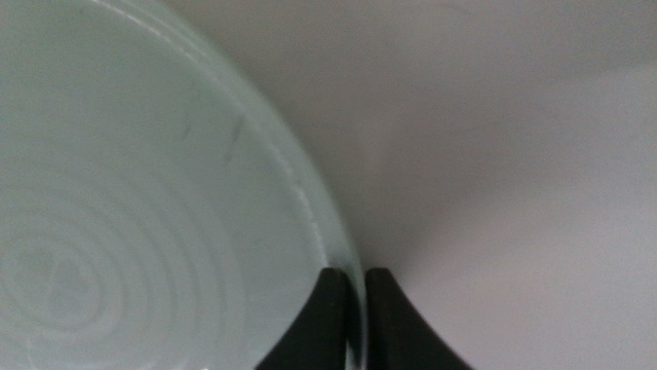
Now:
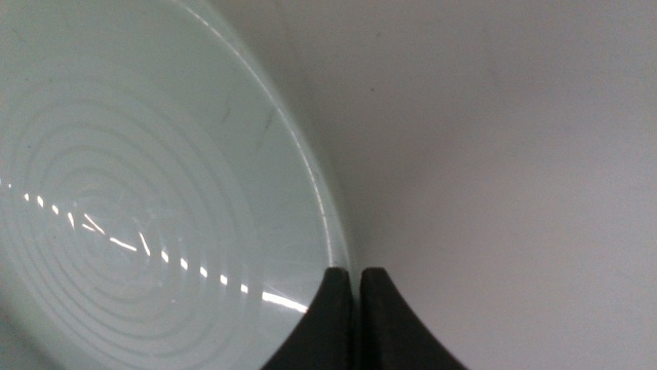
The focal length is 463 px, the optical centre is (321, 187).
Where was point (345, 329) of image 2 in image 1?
on the gripper
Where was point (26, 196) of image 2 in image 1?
out of view
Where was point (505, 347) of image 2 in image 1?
out of view
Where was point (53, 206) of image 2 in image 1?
out of view
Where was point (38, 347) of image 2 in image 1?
out of view
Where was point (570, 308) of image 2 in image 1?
out of view
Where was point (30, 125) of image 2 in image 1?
out of view
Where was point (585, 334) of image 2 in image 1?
out of view
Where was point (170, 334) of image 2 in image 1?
out of view
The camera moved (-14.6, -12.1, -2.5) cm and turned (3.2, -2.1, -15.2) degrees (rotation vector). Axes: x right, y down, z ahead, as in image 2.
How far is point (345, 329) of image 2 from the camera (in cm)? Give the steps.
Match in image 1: it moves with the camera, so can't triangulate
Depth ~ 8.9 cm
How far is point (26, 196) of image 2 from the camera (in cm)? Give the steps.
Match in image 1: out of view, so can't triangulate
Depth ~ 16.6 cm
